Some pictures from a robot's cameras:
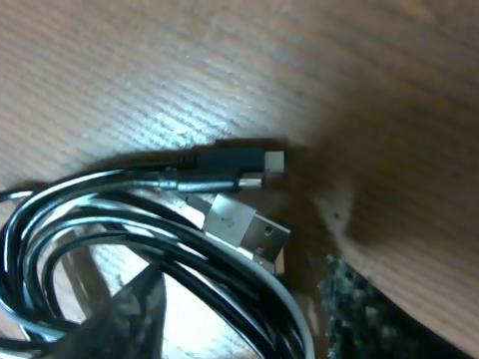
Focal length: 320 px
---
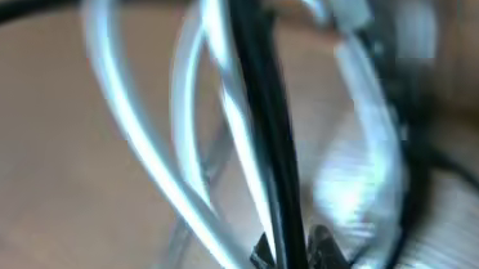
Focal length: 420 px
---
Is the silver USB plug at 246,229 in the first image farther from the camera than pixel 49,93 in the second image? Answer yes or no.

no

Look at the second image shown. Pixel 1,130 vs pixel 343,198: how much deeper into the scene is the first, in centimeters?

12.8

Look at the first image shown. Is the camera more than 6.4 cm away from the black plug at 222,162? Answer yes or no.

yes

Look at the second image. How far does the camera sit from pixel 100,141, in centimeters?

22.3

